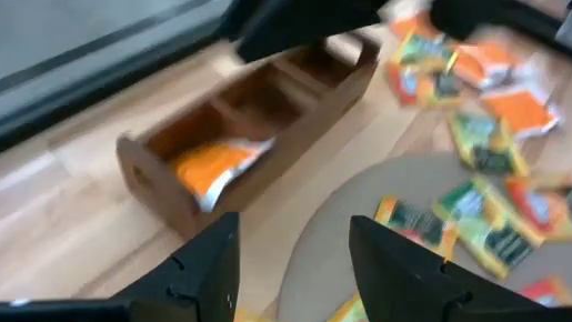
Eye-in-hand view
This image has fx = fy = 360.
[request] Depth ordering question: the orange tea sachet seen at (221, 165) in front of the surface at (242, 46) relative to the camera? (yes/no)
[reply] No.
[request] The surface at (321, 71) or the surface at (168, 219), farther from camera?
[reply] surface at (321, 71)
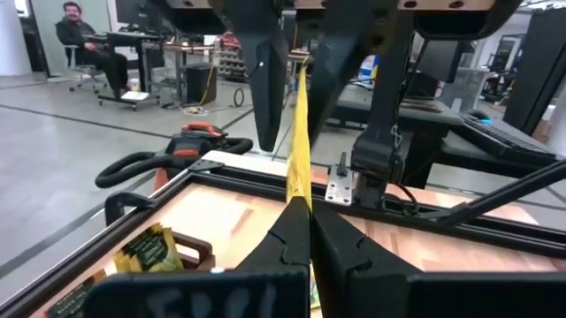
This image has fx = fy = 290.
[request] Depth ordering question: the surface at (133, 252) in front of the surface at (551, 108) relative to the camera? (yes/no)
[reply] Yes.
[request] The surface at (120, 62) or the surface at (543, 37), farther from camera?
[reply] surface at (120, 62)
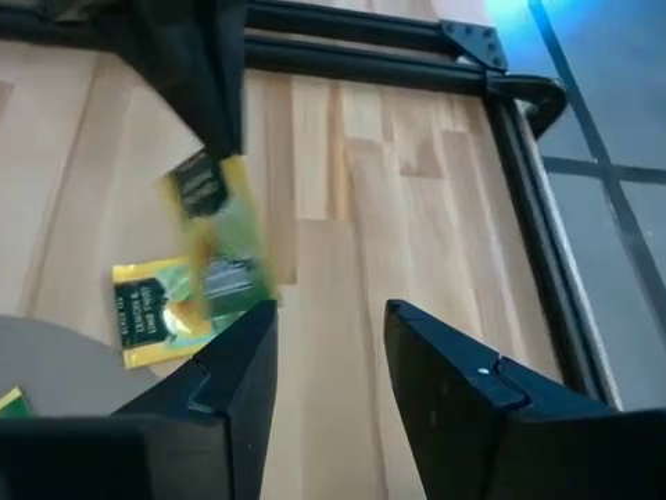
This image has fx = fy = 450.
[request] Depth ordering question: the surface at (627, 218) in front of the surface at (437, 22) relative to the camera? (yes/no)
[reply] No.
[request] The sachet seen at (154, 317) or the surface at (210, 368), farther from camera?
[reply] sachet seen at (154, 317)
